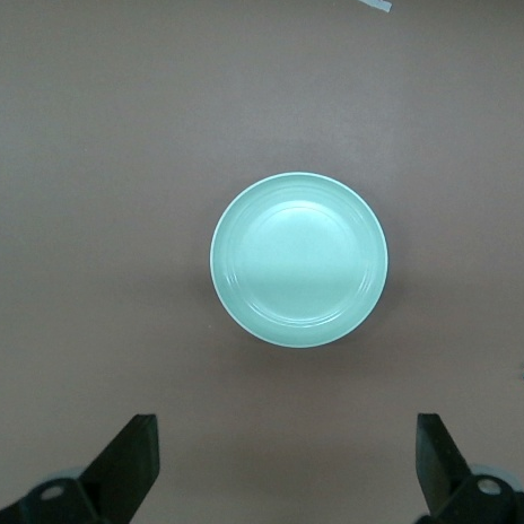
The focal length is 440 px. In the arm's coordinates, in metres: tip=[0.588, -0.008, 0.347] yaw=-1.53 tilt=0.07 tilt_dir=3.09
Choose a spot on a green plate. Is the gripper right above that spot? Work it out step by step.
Green plate: at (298, 253)
Going straight down, the gripper lands at: (309, 264)
Offset right in the picture ≈ -0.012 m
Offset up in the picture ≈ 0.014 m
Picture right, in the arm's axes = (cos(yaw), sin(yaw)) = (cos(-1.53), sin(-1.53)) = (0.041, -0.999)
Picture up, in the arm's axes = (-sin(yaw), cos(yaw)) = (0.999, 0.041)
Move = offset right × picture right + offset up × picture up = -0.012 × (0.041, -0.999) + 0.014 × (0.999, 0.041) = (0.013, 0.013) m
New position = tip + move = (0.588, -0.008) + (0.013, 0.013) = (0.601, 0.005) m
Distance to move = √(0.013² + 0.013²) = 0.018 m
Lined up (within 0.02 m)? 0.018 < 0.02, so yes
